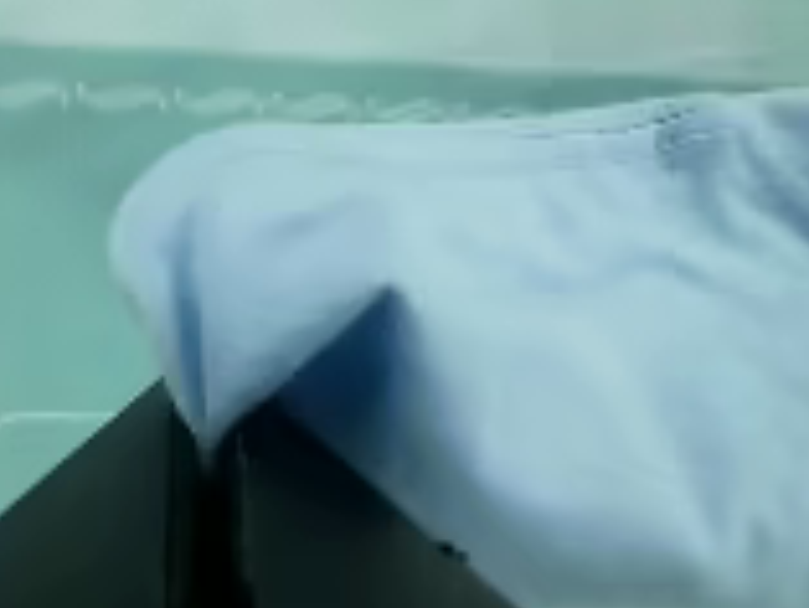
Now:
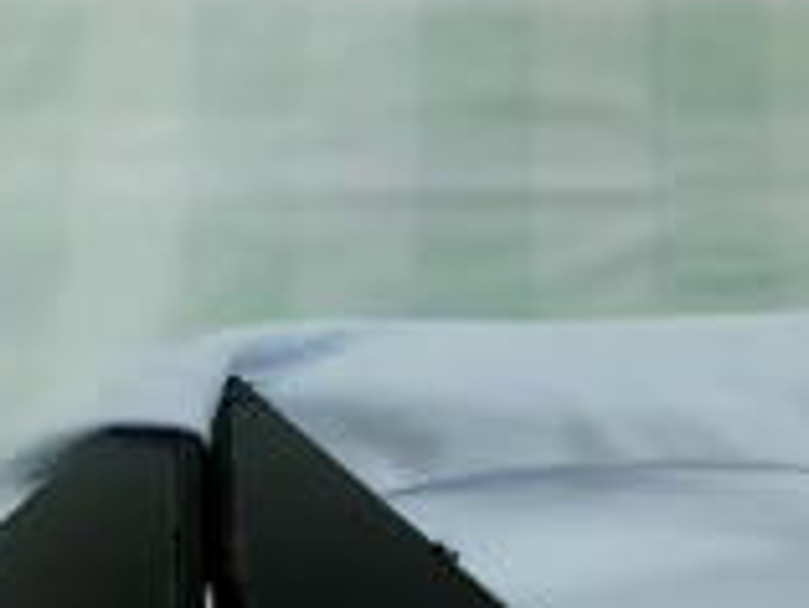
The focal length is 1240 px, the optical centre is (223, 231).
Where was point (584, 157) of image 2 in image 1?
out of view
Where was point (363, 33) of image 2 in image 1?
out of view
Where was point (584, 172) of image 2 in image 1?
out of view
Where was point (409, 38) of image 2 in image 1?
out of view
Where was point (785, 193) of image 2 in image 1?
out of view
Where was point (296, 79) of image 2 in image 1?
out of view
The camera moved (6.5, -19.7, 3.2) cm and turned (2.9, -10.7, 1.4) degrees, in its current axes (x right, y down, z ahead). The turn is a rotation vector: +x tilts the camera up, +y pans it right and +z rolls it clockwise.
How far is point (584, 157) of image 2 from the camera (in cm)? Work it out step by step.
Match in image 1: out of view, so can't triangulate
Depth by eye ≈ 42.2 cm
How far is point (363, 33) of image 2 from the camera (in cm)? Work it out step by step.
Match in image 1: out of view, so can't triangulate
Depth by eye ≈ 44.2 cm
